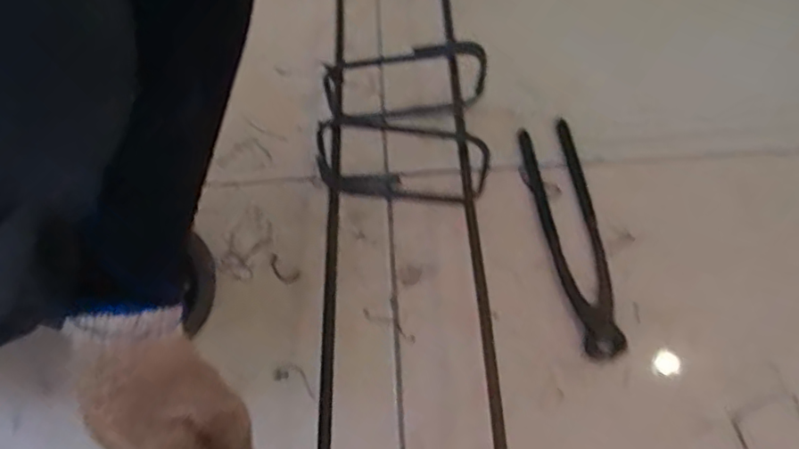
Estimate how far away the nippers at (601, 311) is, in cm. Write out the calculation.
Opposite edges: (525, 129), (597, 360)
Real size: about 19.8 cm
Apparent size = sqrt((597 - 525)^2 + (360 - 129)^2) = 242 px
Focal length: about 600 px
Depth = focal length * real size / apparent size = 600 * 19.8 / 242 = 49.1 cm
